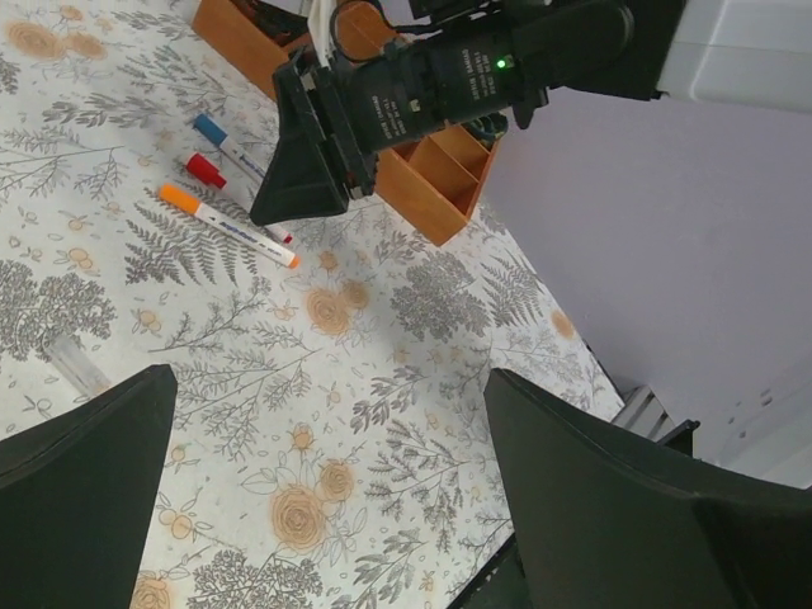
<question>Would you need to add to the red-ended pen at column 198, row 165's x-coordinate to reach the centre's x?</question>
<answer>yes</answer>
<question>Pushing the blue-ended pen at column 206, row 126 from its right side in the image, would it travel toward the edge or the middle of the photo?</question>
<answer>the edge</answer>
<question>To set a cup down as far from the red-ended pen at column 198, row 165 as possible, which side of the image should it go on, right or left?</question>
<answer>right</answer>
